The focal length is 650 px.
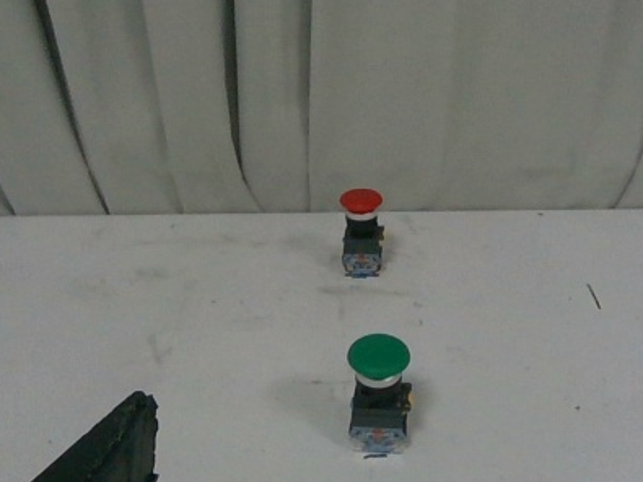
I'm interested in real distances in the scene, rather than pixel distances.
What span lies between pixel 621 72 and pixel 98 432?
2.067 ft

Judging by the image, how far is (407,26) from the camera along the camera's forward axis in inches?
22.93

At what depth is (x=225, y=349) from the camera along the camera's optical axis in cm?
51.9

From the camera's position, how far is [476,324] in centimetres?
53.1

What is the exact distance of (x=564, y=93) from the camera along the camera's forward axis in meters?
0.614

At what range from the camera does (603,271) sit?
1.949 ft

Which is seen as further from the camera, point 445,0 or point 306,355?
point 445,0

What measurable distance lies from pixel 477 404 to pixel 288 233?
11.66 inches

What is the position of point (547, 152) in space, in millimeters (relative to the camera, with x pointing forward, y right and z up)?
(654, 231, 91)

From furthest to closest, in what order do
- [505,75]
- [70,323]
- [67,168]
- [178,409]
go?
[67,168]
[505,75]
[70,323]
[178,409]

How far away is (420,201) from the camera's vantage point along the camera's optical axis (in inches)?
27.53

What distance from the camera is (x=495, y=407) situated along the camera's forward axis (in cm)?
44.9

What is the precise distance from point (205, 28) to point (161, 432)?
13.78 inches

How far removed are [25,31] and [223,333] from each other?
338mm

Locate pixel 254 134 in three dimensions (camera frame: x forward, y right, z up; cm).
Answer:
(65.2, -6.6, 10.6)

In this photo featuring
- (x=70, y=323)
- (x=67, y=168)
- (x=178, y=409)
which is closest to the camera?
(x=178, y=409)

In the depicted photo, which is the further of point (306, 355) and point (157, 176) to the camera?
point (157, 176)

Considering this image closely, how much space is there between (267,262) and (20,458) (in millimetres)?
277

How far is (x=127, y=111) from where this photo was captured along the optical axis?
648mm

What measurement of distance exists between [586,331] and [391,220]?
0.805ft

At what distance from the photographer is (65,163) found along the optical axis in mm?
690

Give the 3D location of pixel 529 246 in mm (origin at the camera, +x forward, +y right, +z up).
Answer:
(637, 207, -6)

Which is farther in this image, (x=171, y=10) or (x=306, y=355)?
(x=171, y=10)
